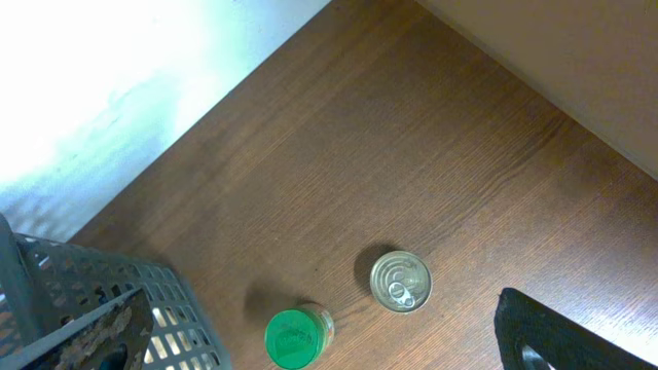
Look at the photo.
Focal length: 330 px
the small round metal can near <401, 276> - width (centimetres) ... 7.4
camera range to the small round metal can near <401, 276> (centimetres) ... 41.7
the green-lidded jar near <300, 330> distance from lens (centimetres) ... 37.9
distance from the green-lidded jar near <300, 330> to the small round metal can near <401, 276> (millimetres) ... 138
